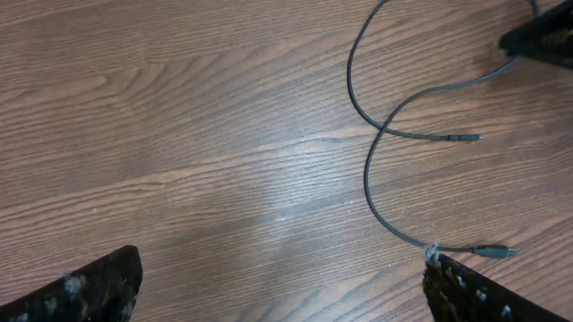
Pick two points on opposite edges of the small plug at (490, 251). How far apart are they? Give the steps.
True span ≈ 5.0 cm
Edge pixels: (474, 251), (517, 251)
Span in pixels = 517 - 474 = 43 px
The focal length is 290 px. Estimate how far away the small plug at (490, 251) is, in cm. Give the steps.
Distance = focal length * true span / span in pixels = 290 * 5.0 / 43 = 33.7 cm
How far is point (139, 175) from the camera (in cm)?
31.2
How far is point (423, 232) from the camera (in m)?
0.327
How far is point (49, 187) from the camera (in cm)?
30.3
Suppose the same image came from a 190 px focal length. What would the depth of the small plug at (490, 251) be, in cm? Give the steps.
Distance = focal length * true span / span in pixels = 190 * 5.0 / 43 = 22.1 cm
